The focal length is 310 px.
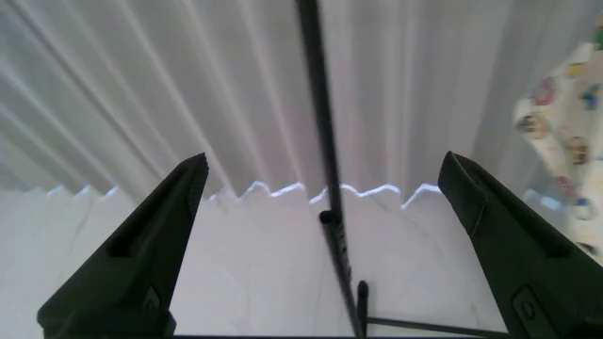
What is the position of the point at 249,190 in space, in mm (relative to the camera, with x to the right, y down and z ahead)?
(-245, 94, 1508)

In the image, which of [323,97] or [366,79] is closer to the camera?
[323,97]

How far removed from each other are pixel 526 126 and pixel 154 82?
1103 mm

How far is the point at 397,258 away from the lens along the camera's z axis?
1150 mm

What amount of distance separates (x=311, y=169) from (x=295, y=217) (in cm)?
23.1

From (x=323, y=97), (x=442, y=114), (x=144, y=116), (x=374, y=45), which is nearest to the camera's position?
(x=323, y=97)

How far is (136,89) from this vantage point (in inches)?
44.09

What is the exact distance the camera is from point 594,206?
0.459m

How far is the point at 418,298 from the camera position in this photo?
104.1 cm

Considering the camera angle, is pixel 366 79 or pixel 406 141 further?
pixel 406 141

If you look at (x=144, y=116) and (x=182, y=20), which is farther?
(x=144, y=116)

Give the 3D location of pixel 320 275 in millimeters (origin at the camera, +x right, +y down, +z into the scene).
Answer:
(82, 394, 1163)

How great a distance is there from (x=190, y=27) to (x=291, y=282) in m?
0.946

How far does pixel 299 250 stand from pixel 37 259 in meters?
1.296

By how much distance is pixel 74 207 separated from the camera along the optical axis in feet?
5.459

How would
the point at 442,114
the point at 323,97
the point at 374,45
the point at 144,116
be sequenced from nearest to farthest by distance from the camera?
the point at 323,97 < the point at 374,45 < the point at 442,114 < the point at 144,116

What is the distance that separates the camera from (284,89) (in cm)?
103.6

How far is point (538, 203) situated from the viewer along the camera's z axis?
117.1cm

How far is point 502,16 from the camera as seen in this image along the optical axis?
2.494 feet

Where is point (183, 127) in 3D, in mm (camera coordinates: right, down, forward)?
(-471, -179, 1243)

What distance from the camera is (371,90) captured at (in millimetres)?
1003

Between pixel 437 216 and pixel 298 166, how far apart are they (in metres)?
0.598

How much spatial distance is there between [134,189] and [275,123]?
2.974 ft
